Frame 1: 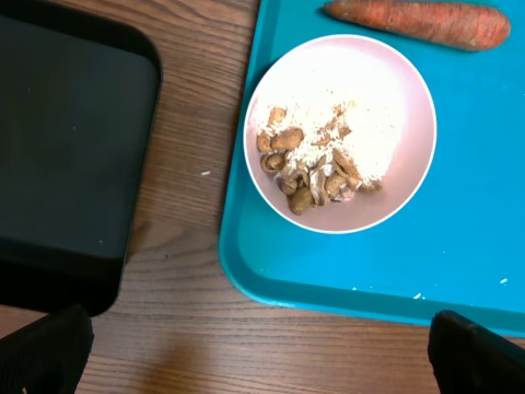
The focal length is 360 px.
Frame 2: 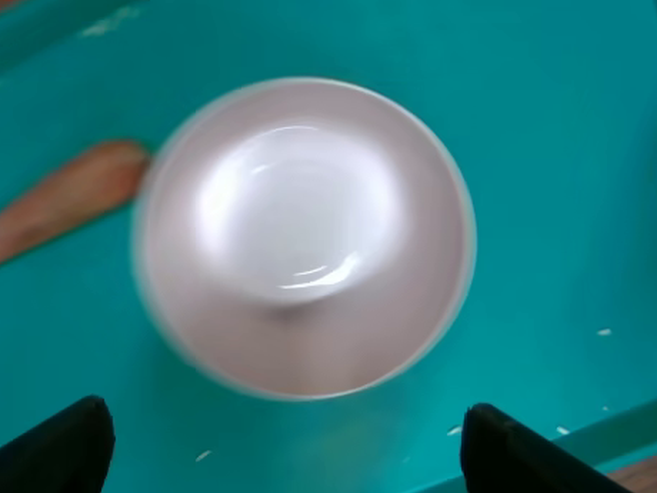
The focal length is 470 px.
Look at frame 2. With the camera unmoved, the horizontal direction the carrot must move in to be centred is right.
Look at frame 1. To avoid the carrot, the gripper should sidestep left.
